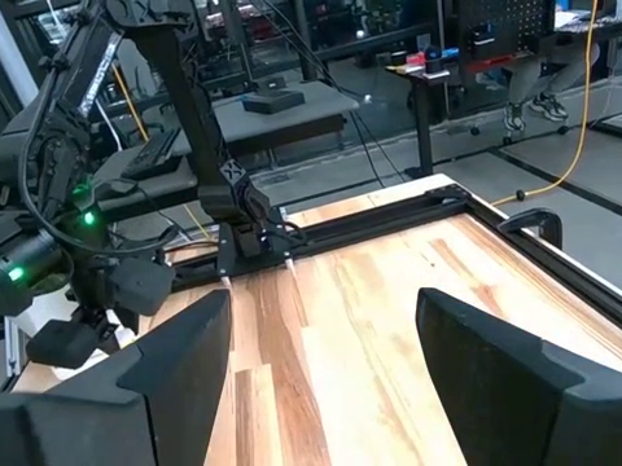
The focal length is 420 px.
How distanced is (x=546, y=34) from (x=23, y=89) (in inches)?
135.66

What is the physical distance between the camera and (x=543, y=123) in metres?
3.322

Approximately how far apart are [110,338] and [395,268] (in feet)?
1.266

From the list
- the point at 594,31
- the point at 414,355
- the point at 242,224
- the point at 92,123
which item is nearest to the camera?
the point at 92,123

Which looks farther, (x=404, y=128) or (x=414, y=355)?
(x=404, y=128)

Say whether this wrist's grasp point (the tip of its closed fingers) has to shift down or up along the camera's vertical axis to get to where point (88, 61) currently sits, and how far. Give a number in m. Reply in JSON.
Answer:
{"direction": "up", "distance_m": 0.184}

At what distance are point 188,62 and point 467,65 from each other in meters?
2.004

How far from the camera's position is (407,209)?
0.743m

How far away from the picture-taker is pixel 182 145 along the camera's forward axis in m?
1.030

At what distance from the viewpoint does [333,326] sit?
0.529 meters

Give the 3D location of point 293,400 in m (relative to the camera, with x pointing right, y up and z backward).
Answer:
(-0.019, -0.176, -0.439)

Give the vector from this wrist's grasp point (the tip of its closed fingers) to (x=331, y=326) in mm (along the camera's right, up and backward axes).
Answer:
(20, -100, -420)

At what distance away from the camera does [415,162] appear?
3.193 m

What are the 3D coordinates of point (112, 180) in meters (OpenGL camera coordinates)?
(-0.503, 0.133, -1.031)

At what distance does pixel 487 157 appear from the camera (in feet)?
10.085

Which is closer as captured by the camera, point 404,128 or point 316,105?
point 316,105

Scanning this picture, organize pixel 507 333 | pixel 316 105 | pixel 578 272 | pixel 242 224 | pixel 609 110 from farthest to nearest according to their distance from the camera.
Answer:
pixel 609 110, pixel 316 105, pixel 242 224, pixel 578 272, pixel 507 333

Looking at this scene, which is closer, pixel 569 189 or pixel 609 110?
pixel 569 189

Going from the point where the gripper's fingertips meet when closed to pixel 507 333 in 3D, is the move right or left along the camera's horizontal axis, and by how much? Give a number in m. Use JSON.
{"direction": "right", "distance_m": 0.031}

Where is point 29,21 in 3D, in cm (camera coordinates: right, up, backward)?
(-213.9, 160.8, -303.9)

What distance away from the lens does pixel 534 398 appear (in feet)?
0.210

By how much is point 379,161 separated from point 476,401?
3371 millimetres

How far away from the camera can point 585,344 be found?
0.430m

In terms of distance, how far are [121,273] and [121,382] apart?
39.0 cm

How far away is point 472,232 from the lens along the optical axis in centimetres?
65.7

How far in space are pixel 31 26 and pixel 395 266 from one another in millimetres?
3688

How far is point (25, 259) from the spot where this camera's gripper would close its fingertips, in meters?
0.305
